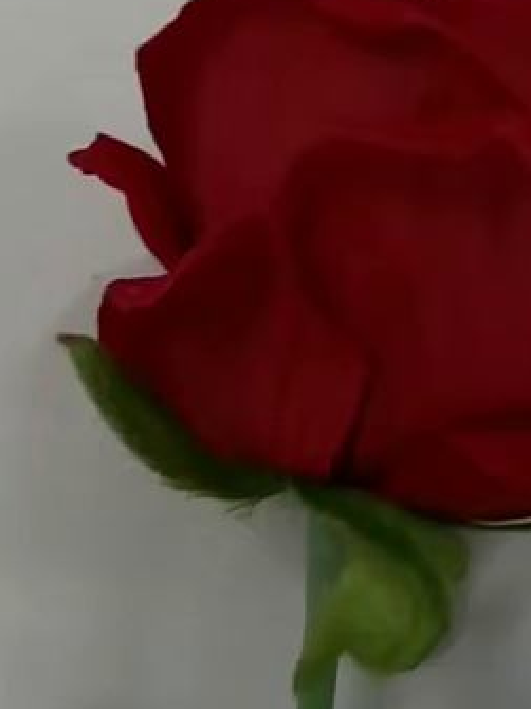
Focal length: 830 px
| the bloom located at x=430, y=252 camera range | 80 millimeters. |
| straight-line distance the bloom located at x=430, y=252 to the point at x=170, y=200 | 34 millimeters. |
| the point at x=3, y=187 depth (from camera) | 148 millimeters. |
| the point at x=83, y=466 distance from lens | 140 millimeters. |
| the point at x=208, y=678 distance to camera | 134 millimeters. |
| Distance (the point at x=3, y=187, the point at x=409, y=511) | 95 millimeters. |
